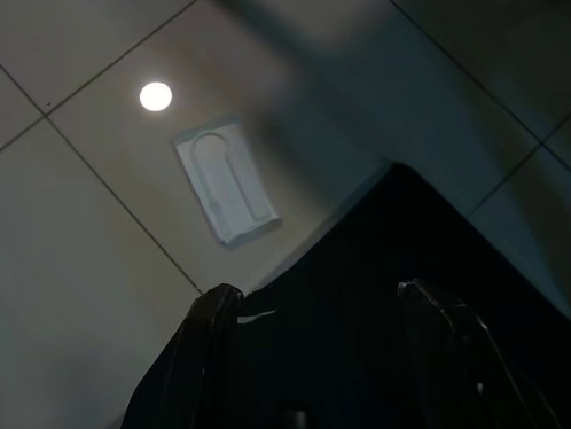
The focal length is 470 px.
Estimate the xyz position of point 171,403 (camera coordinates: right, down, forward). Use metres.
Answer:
(-0.017, 0.028, 0.069)

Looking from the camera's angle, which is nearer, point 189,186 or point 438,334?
point 438,334

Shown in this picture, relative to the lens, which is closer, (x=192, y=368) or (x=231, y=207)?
(x=192, y=368)

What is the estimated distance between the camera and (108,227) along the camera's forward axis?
696mm

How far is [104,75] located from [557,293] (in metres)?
0.810

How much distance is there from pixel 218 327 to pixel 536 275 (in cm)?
79.4

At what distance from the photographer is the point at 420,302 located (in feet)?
0.331

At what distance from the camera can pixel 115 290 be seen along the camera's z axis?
2.210 feet

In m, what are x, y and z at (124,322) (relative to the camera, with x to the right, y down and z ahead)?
(-0.232, 0.157, 0.663)

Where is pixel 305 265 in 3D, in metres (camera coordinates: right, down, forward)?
(0.031, 0.079, 0.720)

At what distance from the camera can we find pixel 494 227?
0.772 meters

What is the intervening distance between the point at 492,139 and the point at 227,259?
0.502 m

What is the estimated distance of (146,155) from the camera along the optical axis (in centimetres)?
73.2

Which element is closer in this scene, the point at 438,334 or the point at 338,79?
the point at 438,334

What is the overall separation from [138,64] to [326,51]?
1.047ft

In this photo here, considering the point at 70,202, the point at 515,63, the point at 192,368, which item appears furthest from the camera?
the point at 515,63

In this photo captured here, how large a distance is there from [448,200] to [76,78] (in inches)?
25.07

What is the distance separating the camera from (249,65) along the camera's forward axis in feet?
2.614

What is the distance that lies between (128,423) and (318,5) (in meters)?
0.880

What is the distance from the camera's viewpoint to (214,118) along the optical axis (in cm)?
76.1

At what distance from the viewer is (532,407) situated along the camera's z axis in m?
0.070

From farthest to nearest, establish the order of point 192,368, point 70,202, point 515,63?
point 515,63 > point 70,202 > point 192,368

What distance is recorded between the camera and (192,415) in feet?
0.221
